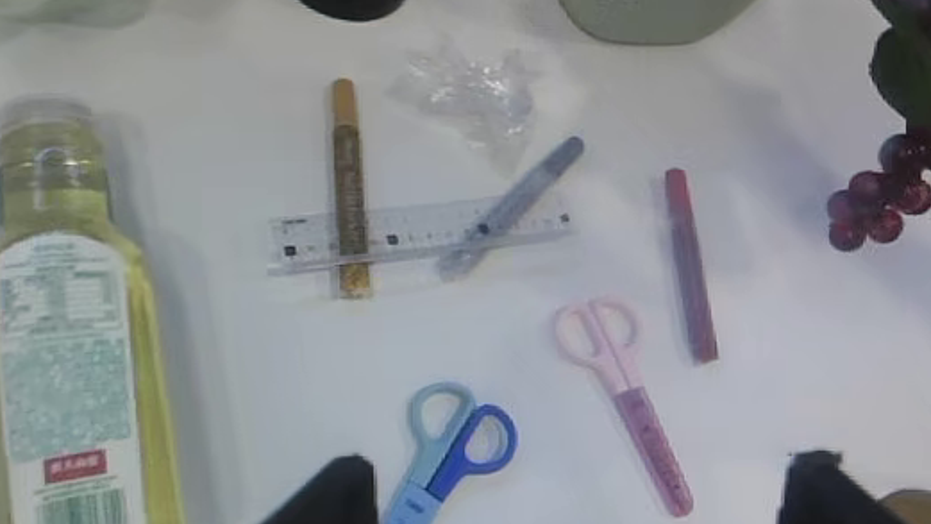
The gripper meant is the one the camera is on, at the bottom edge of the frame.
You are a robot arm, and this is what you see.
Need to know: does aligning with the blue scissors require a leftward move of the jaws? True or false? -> true
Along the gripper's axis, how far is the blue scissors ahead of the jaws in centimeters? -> 24.3 centimetres
